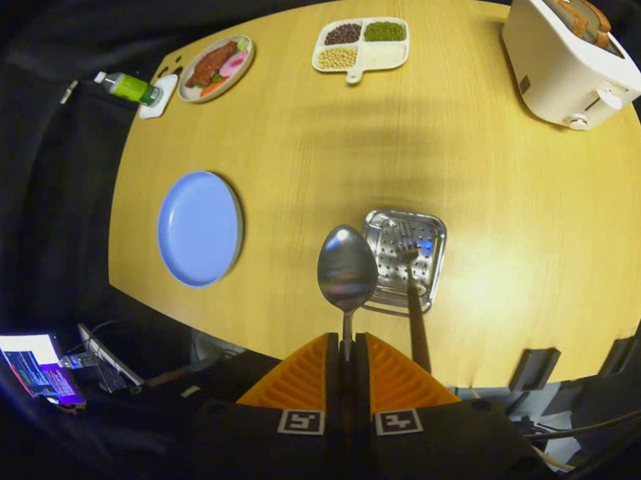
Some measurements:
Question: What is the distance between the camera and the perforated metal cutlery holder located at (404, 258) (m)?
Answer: 0.294

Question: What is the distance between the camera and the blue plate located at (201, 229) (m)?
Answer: 0.446

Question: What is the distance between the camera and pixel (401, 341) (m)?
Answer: 0.324

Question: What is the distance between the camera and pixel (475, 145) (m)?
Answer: 0.286

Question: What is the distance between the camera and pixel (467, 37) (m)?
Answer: 0.275

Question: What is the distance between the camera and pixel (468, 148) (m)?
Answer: 0.290

